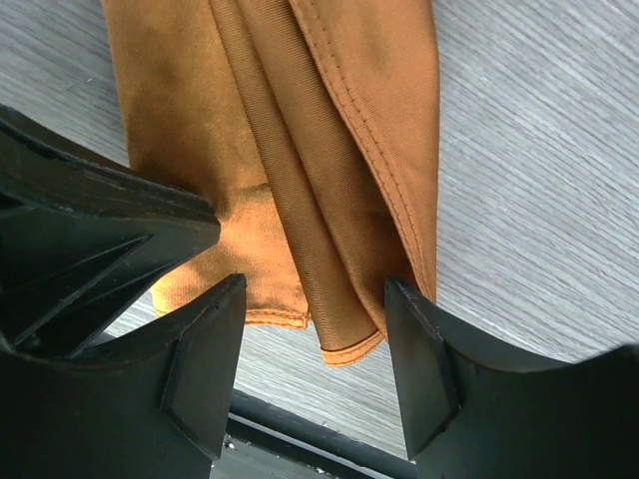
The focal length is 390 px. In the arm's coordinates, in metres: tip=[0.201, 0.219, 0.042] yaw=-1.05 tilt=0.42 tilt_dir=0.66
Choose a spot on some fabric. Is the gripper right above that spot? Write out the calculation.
Fabric: at (290, 110)
Going straight down, the gripper lands at: (313, 286)
Offset right in the picture ≈ -0.008 m
Offset up in the picture ≈ 0.065 m
Picture right, in the arm's axes = (cos(yaw), sin(yaw)) = (cos(-1.05), sin(-1.05)) = (0.498, -0.867)
Picture up, in the arm's axes = (-sin(yaw), cos(yaw)) = (0.867, 0.498)
Move = offset right × picture right + offset up × picture up = -0.008 × (0.498, -0.867) + 0.065 × (0.867, 0.498) = (0.052, 0.039) m
New position = tip + move = (0.201, 0.219) + (0.052, 0.039) = (0.253, 0.258) m
Length of the move = √(0.052² + 0.039²) = 0.065 m
Lined up (within 0.02 m)? 0.065 ≥ 0.02, so no
